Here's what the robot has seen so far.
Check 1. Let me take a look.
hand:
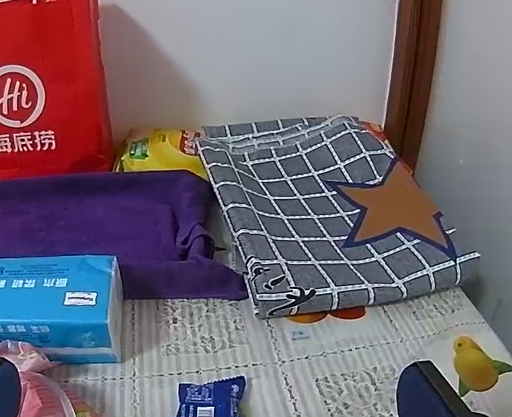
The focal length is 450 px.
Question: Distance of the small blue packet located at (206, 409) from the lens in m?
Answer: Approximately 0.298 m

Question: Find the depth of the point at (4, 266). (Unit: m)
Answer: Approximately 0.349 m

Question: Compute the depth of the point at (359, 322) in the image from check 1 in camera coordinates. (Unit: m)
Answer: Approximately 0.406 m

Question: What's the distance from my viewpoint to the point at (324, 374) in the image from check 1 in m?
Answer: Approximately 0.352 m

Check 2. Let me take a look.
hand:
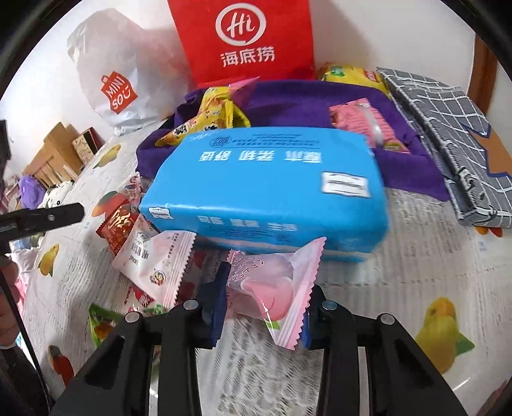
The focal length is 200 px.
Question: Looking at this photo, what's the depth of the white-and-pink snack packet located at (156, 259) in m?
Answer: Approximately 0.112 m

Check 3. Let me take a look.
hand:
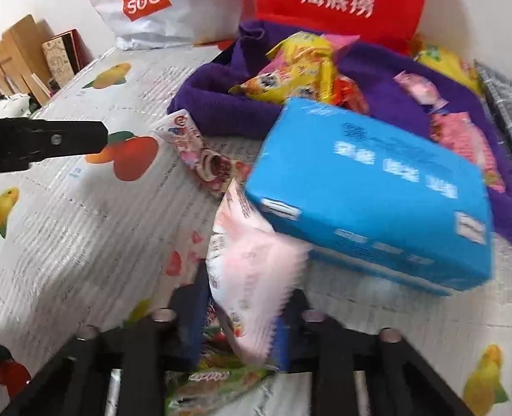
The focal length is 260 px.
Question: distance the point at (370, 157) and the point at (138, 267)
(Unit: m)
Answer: Approximately 0.157 m

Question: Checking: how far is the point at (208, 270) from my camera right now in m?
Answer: Approximately 0.098 m

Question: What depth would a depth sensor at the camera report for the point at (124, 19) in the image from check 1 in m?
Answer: Approximately 0.575 m

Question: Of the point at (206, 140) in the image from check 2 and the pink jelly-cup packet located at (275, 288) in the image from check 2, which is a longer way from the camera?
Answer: The point at (206, 140) in the image from check 2

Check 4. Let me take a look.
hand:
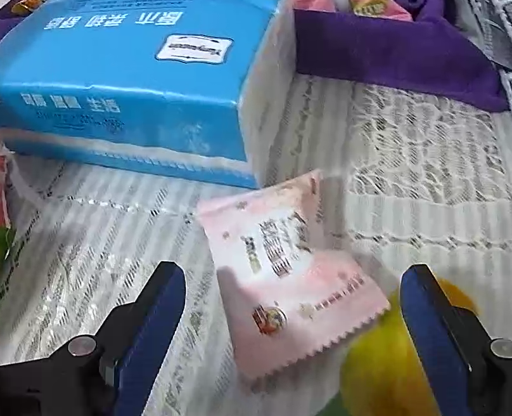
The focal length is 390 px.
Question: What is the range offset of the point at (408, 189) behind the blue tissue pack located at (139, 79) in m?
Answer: Approximately 0.028 m

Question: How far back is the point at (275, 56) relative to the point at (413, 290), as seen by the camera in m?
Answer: Approximately 0.051 m

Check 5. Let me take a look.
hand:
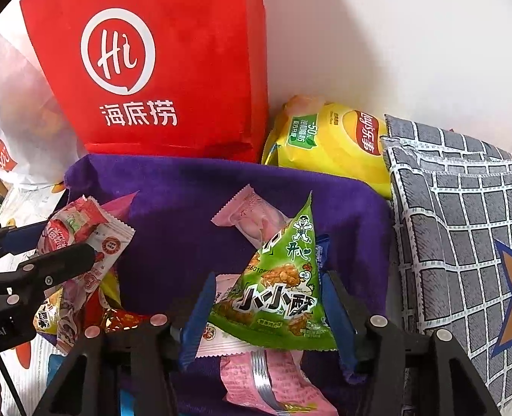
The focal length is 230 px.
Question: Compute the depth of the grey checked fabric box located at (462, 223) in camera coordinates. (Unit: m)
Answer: Approximately 0.170 m

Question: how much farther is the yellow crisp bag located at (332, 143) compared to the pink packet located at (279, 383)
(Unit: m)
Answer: Approximately 0.112 m

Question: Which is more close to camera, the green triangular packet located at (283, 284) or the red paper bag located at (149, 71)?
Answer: The green triangular packet

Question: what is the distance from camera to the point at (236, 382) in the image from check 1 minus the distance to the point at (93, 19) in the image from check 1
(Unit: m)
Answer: Approximately -0.152 m

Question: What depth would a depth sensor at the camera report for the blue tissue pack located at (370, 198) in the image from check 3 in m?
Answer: Approximately 0.114 m

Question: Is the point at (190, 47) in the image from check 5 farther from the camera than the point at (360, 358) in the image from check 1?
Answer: No

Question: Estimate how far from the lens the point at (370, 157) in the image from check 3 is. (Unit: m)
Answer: Approximately 0.125 m

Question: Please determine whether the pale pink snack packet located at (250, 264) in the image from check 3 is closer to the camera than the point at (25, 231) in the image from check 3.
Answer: Yes

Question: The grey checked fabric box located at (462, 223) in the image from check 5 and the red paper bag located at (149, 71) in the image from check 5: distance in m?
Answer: Approximately 0.317 m

